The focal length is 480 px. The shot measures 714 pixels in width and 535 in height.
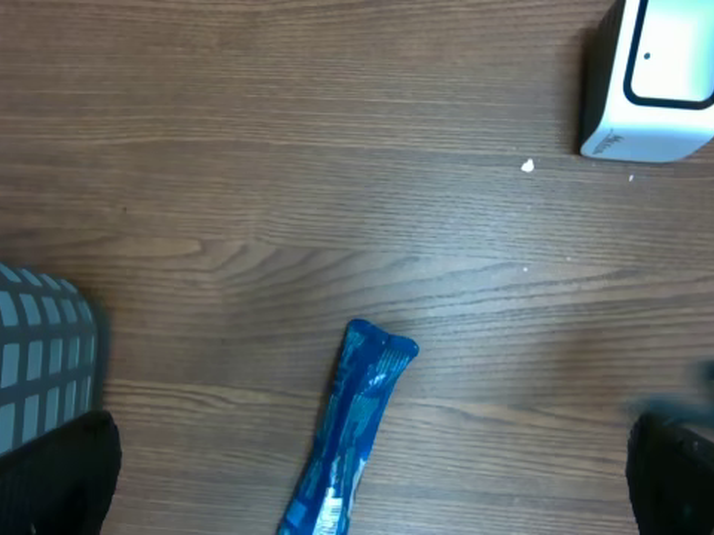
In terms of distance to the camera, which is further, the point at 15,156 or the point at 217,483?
the point at 15,156

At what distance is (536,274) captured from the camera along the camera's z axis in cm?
40.7

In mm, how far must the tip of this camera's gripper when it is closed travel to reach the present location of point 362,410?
290

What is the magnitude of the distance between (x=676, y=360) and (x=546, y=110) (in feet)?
0.79

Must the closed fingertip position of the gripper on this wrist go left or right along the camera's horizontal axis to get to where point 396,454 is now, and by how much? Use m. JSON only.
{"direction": "right", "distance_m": 0.032}

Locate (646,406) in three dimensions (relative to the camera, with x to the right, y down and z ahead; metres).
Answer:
(0.243, 0.117, 0.396)

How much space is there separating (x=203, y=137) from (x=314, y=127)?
0.324ft

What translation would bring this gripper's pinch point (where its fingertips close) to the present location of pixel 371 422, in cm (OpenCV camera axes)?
(1.0, 8.9, 28.7)

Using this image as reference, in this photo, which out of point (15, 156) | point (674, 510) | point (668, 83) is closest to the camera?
point (674, 510)

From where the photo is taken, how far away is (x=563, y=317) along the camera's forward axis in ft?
1.32

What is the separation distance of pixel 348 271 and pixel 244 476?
7.63 inches

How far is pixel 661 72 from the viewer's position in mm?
342

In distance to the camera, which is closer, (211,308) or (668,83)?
(668,83)

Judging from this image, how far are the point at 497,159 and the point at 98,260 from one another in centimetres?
35.7

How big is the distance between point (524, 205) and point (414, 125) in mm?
118

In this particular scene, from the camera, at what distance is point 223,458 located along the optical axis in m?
0.41

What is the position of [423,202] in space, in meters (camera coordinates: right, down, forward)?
(0.057, -0.056, 0.415)

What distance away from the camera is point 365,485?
0.40m

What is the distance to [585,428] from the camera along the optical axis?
0.40m

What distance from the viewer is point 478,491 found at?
1.304 feet

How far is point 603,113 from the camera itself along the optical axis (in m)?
0.36

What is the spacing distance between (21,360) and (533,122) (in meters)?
0.41

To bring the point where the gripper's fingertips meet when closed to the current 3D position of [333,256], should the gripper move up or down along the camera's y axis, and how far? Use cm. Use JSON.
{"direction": "up", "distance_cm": 4.4}

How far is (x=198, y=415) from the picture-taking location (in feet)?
1.35

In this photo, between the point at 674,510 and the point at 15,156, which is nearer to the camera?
the point at 674,510

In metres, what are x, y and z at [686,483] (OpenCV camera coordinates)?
(0.047, 0.031, 0.067)

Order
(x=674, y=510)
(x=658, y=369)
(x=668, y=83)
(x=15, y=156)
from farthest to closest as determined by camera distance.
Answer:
(x=15, y=156), (x=658, y=369), (x=668, y=83), (x=674, y=510)
